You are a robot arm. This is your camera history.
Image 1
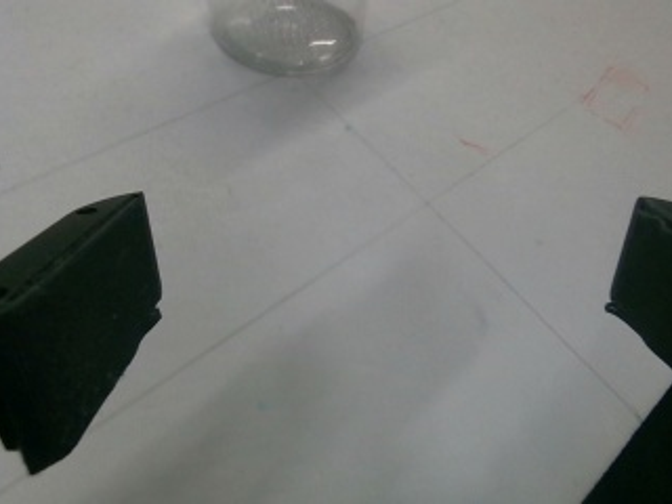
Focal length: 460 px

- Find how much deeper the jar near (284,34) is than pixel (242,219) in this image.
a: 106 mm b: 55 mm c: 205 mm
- b: 55 mm
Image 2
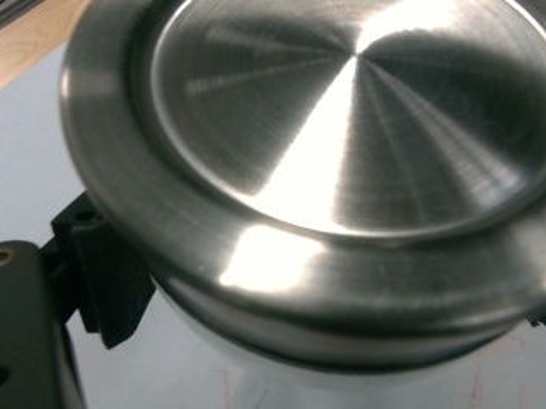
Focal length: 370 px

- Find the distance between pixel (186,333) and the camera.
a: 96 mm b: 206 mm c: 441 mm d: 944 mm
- b: 206 mm
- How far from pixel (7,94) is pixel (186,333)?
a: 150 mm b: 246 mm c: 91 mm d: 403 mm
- b: 246 mm
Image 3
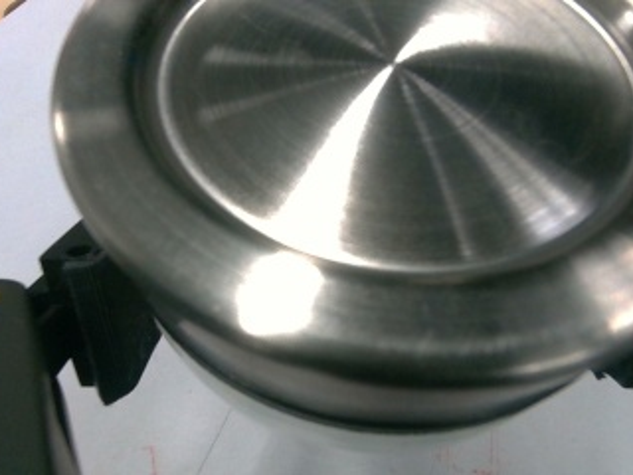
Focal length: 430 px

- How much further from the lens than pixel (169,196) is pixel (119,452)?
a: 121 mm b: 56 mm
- a: 121 mm
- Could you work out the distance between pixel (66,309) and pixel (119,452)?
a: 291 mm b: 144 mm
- b: 144 mm
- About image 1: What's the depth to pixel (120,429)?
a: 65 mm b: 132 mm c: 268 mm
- b: 132 mm
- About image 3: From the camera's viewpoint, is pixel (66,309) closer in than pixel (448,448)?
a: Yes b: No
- a: Yes
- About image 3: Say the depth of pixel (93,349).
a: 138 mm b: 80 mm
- b: 80 mm
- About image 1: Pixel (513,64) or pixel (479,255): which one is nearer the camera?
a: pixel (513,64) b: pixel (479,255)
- b: pixel (479,255)
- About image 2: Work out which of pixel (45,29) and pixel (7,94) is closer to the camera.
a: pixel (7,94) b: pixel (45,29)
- a: pixel (7,94)
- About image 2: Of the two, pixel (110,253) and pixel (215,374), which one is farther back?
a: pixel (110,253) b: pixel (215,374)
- b: pixel (215,374)
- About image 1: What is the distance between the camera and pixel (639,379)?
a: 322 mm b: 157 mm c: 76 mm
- b: 157 mm
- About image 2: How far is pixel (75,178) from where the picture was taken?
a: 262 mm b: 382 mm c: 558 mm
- a: 262 mm
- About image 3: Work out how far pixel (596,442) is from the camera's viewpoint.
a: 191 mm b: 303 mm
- a: 191 mm
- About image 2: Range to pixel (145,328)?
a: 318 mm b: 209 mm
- b: 209 mm
